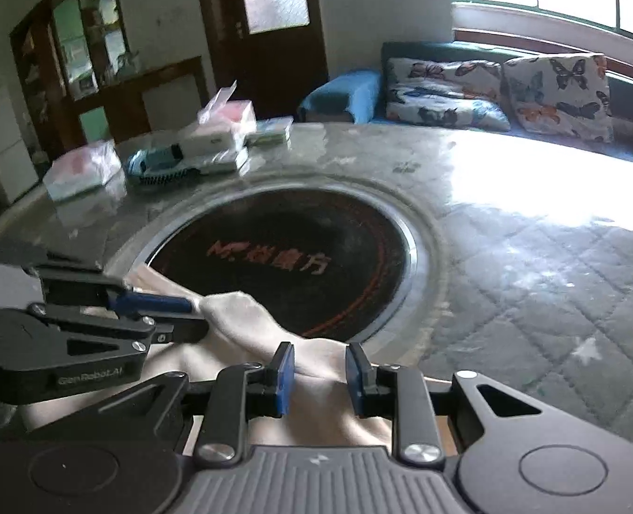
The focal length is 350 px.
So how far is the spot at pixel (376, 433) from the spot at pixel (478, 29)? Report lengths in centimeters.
256 centimetres

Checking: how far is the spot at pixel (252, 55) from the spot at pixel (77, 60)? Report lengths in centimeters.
294 centimetres

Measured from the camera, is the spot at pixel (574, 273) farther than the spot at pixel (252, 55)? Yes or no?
no

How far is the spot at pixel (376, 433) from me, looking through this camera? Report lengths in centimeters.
13 centimetres

